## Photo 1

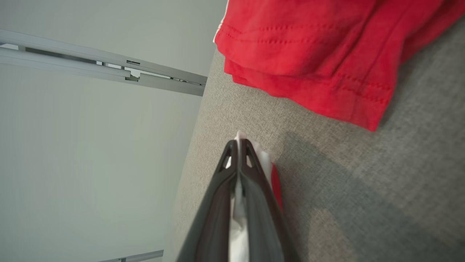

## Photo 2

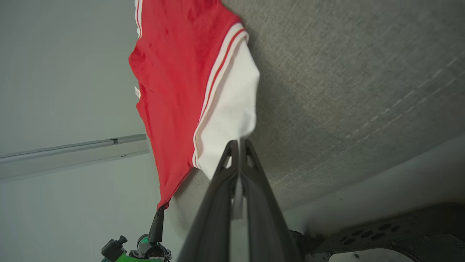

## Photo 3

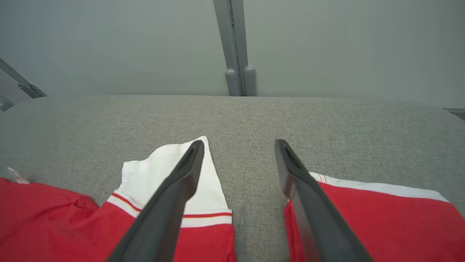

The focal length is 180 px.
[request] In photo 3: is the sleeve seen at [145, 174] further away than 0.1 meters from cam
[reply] Yes.
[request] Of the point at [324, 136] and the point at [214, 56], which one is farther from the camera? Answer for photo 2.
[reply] The point at [214, 56] is farther.
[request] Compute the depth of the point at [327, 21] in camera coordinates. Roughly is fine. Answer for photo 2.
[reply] Depth: 0.09 meters.
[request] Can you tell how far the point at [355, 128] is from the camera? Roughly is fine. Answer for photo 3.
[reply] About 0.25 meters.
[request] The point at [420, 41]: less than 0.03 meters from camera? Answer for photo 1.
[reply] No.
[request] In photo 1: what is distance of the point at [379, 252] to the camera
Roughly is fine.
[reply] Roughly 0.08 meters from the viewpoint.
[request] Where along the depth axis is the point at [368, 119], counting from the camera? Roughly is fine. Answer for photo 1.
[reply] Depth: 0.07 meters.
